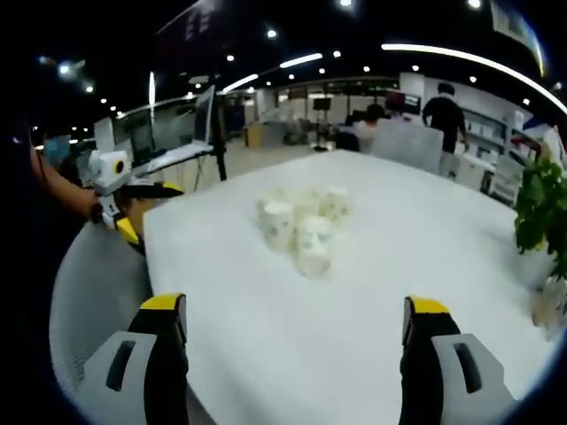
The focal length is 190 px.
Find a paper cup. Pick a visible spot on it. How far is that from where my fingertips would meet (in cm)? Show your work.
Where the fingertips would meet: pixel (307, 291), depth ~ 12.8 cm
Paper cup: pixel (276, 225), depth ~ 33.1 cm
Forward = object depth - fingertip depth = 33.1 - 12.8 = 20.3 cm
Right of the fingertips ~ -3.8 cm
Down from the fingertips ~ -3.7 cm
Distance = sqrt(forward**2 + right**2 + down**2) = sqrt(20.3**2 + (-3.8)**2 + (-3.7)**2) = 21.0 cm
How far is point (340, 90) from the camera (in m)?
4.294
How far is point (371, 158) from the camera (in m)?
1.014
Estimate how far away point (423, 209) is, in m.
0.479
